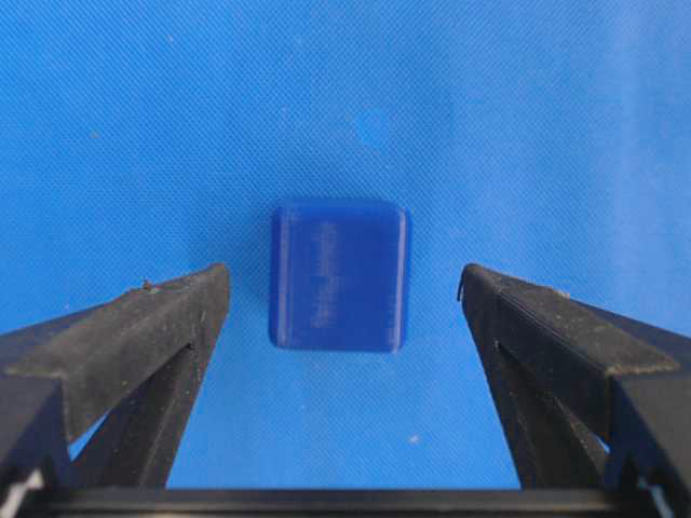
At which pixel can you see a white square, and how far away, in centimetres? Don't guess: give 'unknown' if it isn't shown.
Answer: unknown
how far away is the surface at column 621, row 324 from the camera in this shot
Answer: 11.3 centimetres
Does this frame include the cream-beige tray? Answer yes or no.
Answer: No
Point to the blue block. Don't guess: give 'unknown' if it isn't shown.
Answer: column 340, row 276
